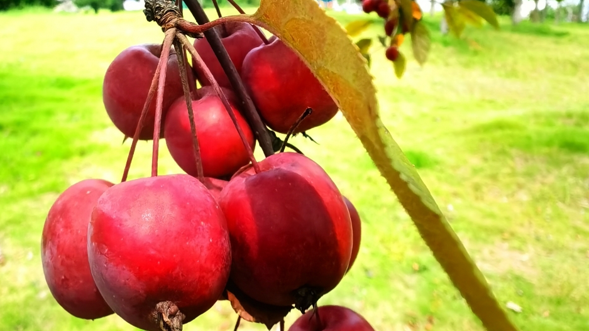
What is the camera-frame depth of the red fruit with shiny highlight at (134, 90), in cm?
16.5
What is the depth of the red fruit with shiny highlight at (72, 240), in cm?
13.9
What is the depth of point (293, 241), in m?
0.117
